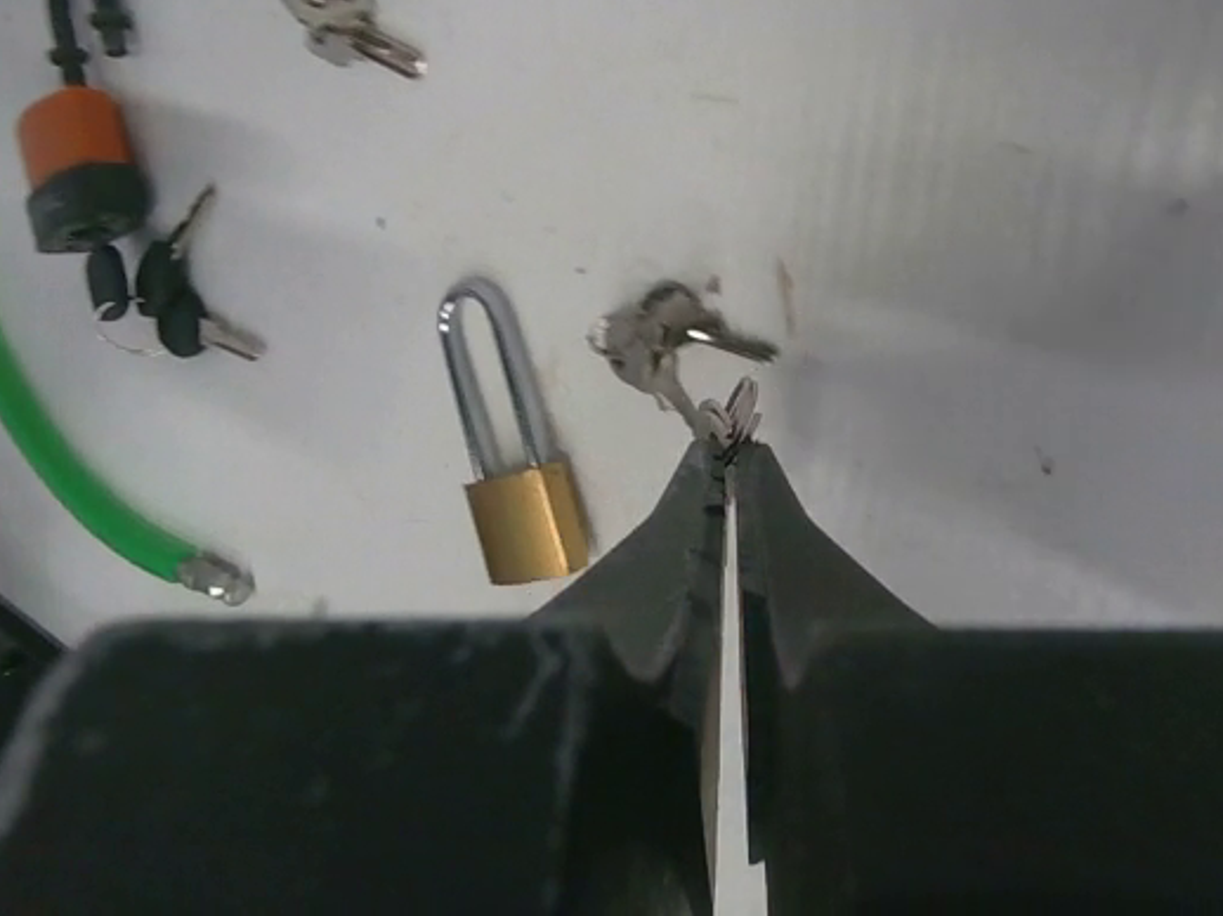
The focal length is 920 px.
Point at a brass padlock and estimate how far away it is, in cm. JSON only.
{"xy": [527, 513], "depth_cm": 21.3}
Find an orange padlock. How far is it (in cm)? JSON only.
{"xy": [90, 194], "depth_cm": 27.9}
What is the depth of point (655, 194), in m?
0.189
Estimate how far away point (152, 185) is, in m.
0.292
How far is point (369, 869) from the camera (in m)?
0.029
